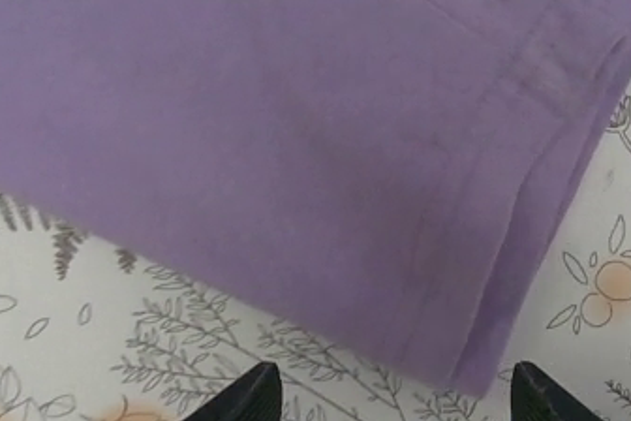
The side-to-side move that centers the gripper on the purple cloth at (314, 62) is 0.9in left.
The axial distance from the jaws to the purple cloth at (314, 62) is 3.5in.
